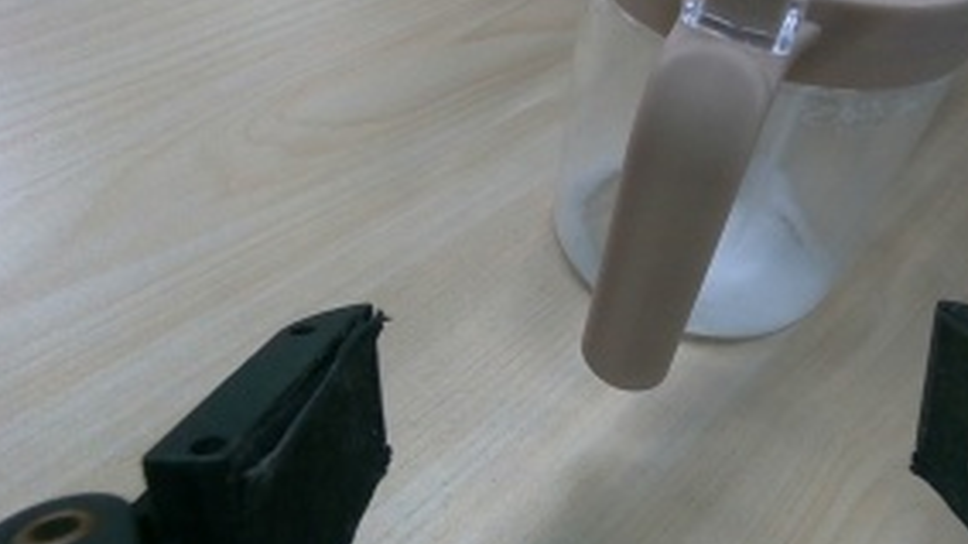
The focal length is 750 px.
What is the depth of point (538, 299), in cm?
18.5
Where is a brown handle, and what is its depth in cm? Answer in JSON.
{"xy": [713, 83], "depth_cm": 10.1}
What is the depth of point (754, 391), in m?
0.176
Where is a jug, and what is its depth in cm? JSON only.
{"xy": [785, 32], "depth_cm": 10.4}
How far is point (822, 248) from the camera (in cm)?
16.7
